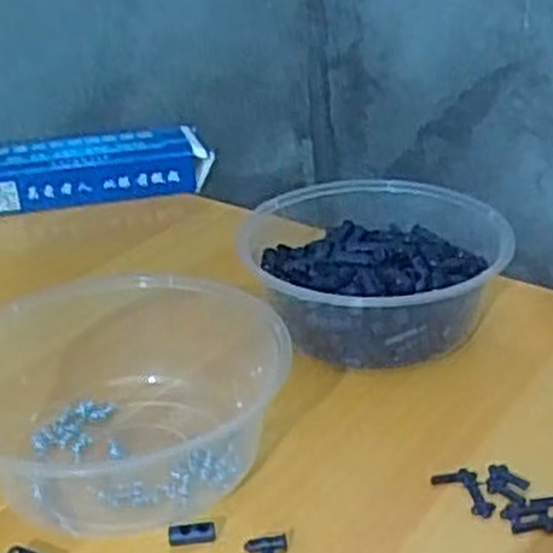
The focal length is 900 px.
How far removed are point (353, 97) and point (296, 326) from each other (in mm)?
555

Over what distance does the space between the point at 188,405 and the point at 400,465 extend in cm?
10.9

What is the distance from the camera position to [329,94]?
3.160 feet

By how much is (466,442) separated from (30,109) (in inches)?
18.10

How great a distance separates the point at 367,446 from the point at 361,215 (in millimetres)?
165

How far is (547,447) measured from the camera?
0.40 metres

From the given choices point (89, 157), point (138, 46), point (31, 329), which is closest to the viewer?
point (31, 329)

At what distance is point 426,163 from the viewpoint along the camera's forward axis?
0.95 meters

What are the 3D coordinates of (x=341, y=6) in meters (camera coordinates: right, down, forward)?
(0.066, -0.262, 0.918)

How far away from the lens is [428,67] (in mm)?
926

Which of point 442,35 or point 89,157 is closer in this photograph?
point 89,157

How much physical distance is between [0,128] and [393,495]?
0.46m

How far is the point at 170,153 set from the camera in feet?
2.15

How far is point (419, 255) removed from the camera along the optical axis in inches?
18.59

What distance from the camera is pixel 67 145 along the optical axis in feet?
2.15

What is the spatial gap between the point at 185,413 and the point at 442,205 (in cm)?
19.6

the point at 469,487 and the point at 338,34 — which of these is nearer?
the point at 469,487

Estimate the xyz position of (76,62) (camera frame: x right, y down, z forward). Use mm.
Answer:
(-147, -159, 728)

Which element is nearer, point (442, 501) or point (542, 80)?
point (442, 501)

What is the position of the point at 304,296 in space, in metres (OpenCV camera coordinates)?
(0.014, 0.010, 0.427)

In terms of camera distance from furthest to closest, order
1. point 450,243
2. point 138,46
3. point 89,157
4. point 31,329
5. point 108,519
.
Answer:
point 138,46 → point 89,157 → point 450,243 → point 31,329 → point 108,519

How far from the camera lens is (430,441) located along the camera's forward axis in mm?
408

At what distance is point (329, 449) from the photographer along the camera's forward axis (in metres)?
0.41
